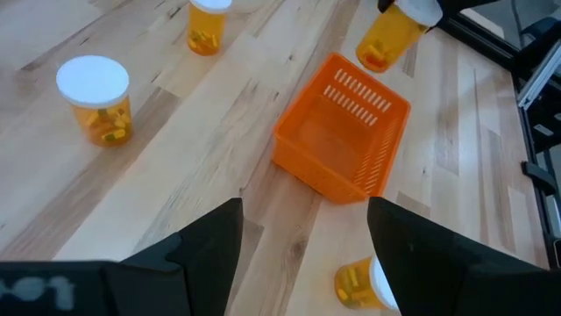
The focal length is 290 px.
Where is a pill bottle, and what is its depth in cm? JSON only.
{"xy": [92, 77], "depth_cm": 20.2}
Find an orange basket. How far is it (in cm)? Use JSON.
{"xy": [339, 127], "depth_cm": 35.4}
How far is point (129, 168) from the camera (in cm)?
24.7
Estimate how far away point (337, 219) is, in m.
0.293
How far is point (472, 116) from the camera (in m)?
0.472
